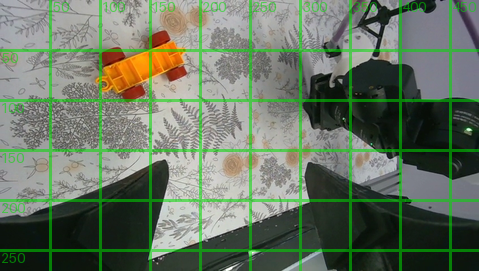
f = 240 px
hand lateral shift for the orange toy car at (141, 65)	12.3 cm left
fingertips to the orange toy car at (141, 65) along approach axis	18.5 cm
